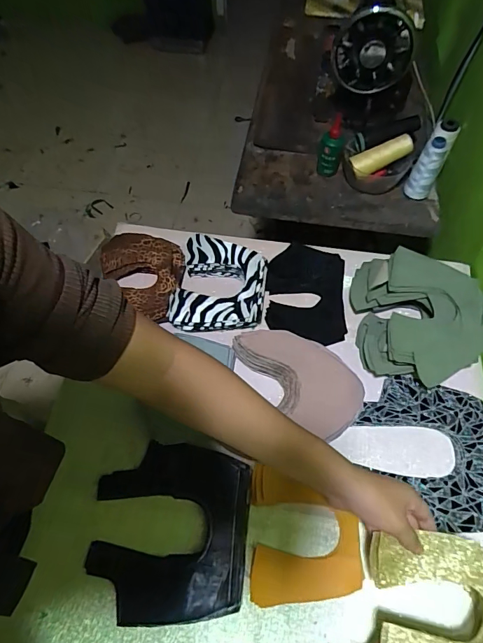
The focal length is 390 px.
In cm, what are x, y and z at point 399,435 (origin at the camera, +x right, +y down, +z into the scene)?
(21.5, 15.6, 53.6)

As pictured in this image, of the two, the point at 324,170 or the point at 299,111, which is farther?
the point at 299,111

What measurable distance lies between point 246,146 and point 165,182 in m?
1.109

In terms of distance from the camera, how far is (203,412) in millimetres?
361

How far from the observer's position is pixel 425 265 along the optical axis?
1.928ft

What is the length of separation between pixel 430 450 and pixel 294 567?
0.229 metres

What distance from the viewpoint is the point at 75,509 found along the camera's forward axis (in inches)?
19.27

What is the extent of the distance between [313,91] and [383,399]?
720 mm

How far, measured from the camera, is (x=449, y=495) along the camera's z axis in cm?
48.2

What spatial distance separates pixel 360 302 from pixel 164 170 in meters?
1.526

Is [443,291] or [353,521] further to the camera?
[443,291]

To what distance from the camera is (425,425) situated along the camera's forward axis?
531 mm

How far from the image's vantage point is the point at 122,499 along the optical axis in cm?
49.3

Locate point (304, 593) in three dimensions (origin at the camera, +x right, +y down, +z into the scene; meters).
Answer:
(0.071, 0.308, 0.447)

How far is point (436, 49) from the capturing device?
39.25 inches

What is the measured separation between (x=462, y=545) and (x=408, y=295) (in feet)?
1.048

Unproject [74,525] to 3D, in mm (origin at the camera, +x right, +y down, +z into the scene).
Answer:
(-204, 250, 482)

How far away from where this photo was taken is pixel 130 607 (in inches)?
17.00

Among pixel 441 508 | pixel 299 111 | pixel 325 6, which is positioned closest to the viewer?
pixel 441 508

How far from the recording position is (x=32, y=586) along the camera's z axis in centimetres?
45.1

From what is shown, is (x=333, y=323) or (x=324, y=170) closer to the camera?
(x=333, y=323)

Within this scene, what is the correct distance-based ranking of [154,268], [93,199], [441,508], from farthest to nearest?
[93,199] → [154,268] → [441,508]

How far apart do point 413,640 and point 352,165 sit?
66.6 cm
